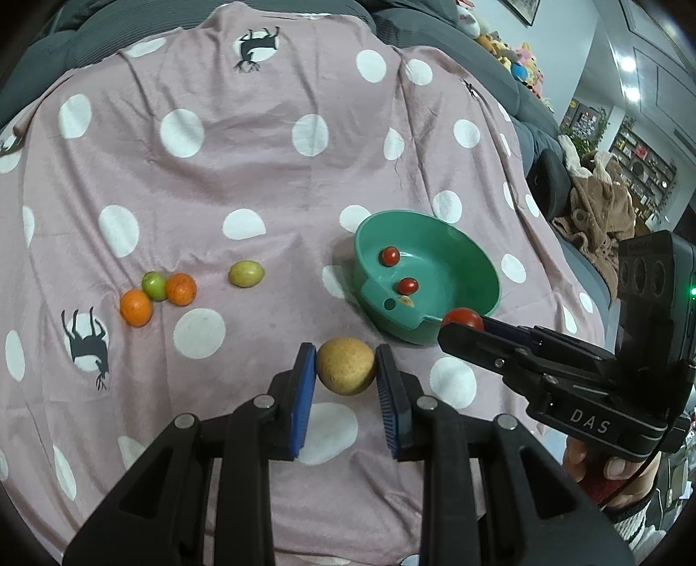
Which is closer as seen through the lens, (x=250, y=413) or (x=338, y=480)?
(x=250, y=413)

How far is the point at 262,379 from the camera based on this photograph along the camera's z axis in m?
0.26

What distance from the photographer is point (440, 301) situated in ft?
1.25

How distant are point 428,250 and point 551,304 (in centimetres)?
31.2

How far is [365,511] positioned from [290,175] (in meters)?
0.45

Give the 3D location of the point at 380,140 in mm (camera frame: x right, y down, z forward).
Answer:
(63, -279, 463)

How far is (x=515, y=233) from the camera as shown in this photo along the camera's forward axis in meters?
0.51

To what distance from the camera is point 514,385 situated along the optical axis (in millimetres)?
101

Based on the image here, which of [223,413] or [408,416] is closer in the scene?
[408,416]

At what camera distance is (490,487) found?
1.98 inches

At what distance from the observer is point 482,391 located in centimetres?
28.8

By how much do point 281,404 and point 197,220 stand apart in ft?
1.15

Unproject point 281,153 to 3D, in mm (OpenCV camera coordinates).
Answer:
(-101, -199, 364)

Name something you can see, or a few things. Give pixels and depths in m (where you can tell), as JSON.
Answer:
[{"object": "green fruit", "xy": [154, 285], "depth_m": 0.268}, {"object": "green bowl", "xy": [478, 270], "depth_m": 0.365}, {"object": "brown blanket", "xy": [596, 209]}, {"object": "tan round fruit", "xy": [345, 365], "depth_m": 0.104}, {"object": "cloth", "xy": [261, 174], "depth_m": 0.364}, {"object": "yellow-green fruit", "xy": [245, 274], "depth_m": 0.316}]

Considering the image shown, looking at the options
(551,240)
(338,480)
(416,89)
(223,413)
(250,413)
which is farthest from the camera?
(551,240)

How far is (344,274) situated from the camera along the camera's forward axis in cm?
34.9

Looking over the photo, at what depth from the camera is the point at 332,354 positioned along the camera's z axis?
4.26 inches

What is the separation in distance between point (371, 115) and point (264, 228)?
0.909 ft
